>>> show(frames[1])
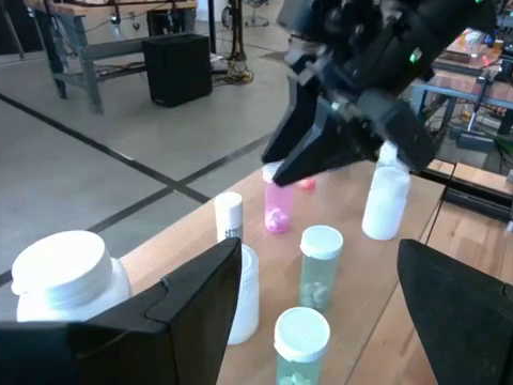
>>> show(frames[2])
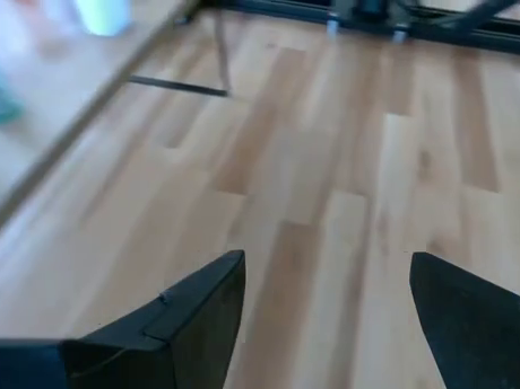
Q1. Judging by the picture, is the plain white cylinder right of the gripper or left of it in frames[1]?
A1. right

